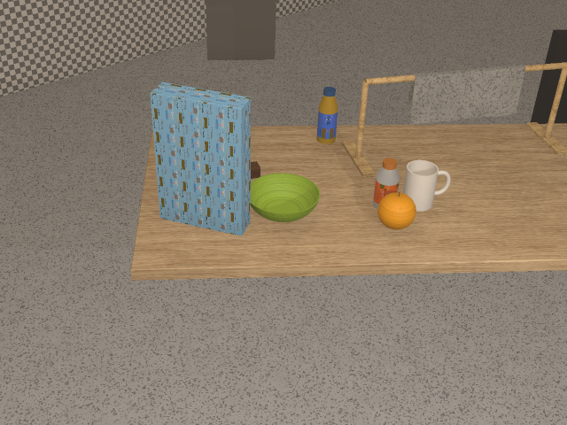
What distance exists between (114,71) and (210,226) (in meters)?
2.803

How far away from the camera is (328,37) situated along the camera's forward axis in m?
4.640

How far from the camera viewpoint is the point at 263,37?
425.0cm

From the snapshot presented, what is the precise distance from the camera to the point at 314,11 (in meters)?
5.026

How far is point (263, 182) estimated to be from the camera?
1.668 m

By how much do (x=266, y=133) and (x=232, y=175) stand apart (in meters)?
0.474

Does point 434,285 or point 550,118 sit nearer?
point 550,118

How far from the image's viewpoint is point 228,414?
2188 mm

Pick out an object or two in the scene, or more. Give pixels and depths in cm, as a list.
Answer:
- box [203, 157]: 148.0 cm
- mug [423, 183]: 161.7 cm

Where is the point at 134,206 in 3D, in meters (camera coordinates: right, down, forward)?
(-0.616, -0.024, 3.056)

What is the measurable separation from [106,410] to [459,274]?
1.356 meters

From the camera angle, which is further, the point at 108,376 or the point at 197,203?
the point at 108,376

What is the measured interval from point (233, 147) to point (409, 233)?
0.432 metres

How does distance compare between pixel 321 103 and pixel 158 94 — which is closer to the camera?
pixel 158 94

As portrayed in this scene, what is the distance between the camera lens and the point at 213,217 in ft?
5.111

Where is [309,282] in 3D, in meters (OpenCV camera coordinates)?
(0.095, 0.253, 2.695)

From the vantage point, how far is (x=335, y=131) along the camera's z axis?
6.198 feet

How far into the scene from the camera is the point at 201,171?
150.1 cm
